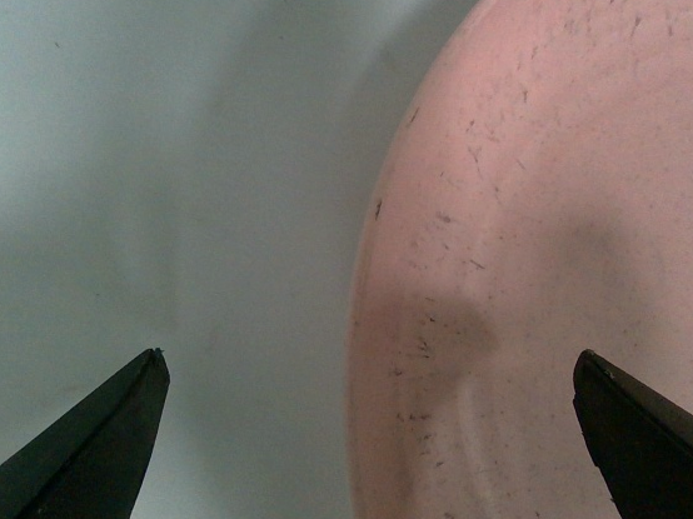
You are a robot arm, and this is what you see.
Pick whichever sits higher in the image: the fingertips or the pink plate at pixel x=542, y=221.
The pink plate at pixel x=542, y=221 is higher in the image.

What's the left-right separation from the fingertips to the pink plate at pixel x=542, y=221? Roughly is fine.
Best guess: 5 centimeters to the right.

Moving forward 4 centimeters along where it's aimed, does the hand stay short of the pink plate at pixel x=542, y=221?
no

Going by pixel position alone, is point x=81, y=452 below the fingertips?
Yes.

